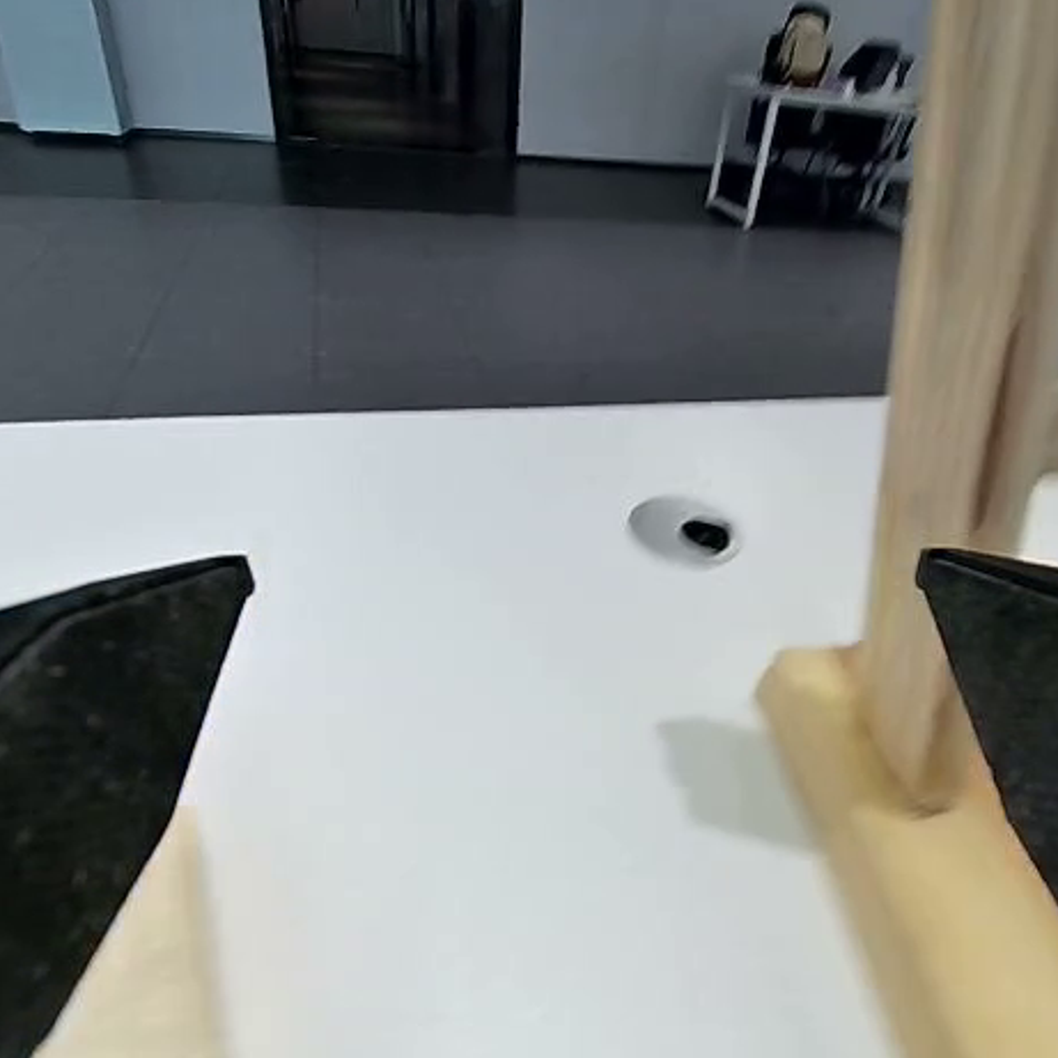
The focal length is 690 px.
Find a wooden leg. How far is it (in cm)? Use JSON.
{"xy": [1017, 127], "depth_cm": 14.4}
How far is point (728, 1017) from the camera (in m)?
0.183
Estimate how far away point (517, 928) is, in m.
0.195
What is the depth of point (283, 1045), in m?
0.162
